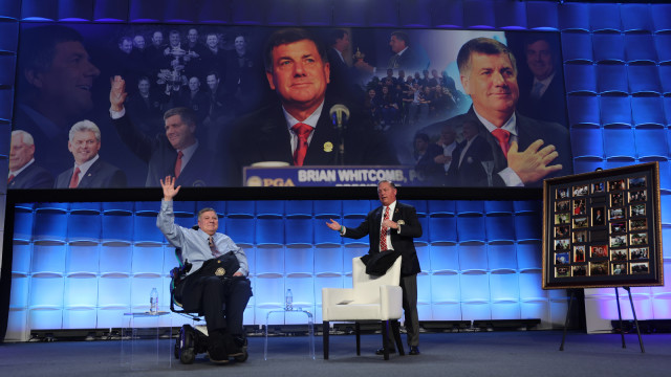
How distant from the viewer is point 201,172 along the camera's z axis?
6.37 meters

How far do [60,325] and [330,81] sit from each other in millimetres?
4124

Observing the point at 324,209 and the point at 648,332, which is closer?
the point at 648,332

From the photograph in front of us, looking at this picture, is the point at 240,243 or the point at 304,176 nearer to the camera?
the point at 304,176

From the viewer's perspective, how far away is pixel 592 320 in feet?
21.8

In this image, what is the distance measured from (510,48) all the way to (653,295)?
3.10 metres

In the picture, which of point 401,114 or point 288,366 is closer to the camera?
point 288,366

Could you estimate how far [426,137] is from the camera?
259 inches

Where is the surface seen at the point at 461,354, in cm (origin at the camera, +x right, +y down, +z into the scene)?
(92, 121, 451)

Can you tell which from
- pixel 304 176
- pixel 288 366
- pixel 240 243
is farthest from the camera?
pixel 240 243

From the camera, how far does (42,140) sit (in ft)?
20.7

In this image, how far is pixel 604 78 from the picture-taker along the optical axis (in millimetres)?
6957

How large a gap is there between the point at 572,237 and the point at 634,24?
3396mm

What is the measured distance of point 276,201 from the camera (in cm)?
790

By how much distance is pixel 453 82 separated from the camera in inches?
269

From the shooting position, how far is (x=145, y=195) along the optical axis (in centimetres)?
642

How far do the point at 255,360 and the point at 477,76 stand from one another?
413cm

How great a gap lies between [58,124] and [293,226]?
2970mm

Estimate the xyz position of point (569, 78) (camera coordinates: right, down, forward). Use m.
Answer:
(2.61, -1.23, 6.92)

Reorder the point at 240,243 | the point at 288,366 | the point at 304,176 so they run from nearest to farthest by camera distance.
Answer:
the point at 288,366, the point at 304,176, the point at 240,243

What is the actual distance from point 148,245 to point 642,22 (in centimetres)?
633

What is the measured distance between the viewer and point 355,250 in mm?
7867

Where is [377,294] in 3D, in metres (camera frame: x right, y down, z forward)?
(0.32, 0.81, 4.76)
